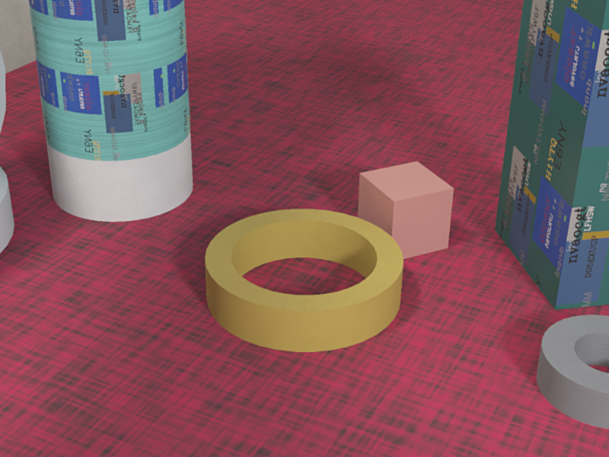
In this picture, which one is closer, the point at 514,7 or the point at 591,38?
the point at 591,38

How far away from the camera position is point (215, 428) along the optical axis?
42.4 cm

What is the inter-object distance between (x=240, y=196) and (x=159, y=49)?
11.3 cm

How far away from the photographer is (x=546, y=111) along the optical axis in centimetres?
49.6

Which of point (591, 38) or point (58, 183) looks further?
point (58, 183)

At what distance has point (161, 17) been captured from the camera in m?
0.540

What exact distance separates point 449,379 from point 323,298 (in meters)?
0.071

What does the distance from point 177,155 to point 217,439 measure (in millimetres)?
221

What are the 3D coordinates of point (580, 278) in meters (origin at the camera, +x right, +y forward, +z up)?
(0.142, 0.500, -0.026)

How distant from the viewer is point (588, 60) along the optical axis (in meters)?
0.449

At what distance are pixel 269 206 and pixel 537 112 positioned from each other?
179 mm

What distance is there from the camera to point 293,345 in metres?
0.471

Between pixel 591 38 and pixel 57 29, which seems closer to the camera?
pixel 591 38

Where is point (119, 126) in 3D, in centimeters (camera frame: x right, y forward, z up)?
(-10.5, 55.5, 5.8)

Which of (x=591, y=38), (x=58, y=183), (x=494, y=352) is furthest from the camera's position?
(x=58, y=183)

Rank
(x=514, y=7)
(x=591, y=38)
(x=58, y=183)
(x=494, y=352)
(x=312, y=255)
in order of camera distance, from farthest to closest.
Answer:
(x=514, y=7) → (x=58, y=183) → (x=312, y=255) → (x=494, y=352) → (x=591, y=38)

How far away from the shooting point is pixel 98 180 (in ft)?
1.875

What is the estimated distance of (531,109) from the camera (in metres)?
0.514

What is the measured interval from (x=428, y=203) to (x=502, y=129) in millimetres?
199

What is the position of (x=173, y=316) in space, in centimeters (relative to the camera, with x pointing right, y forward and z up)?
(-6.7, 49.8, -4.5)

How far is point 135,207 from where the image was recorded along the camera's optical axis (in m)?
0.582

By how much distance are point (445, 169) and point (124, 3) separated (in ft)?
0.807

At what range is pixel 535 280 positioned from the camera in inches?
20.79
